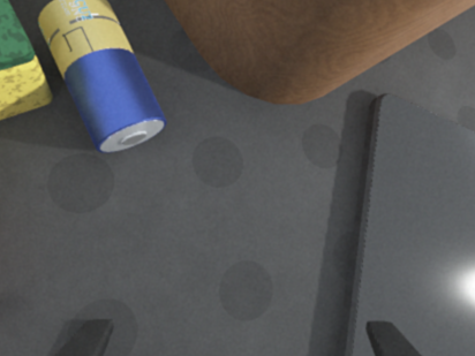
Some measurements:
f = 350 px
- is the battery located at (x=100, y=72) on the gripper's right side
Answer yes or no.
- no
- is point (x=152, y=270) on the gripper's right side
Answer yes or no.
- no
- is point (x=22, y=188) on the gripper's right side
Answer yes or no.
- no
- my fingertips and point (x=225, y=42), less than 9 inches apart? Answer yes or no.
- yes
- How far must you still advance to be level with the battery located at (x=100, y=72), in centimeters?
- 4 centimeters
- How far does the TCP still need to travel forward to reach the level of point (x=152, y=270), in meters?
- 0.03 meters
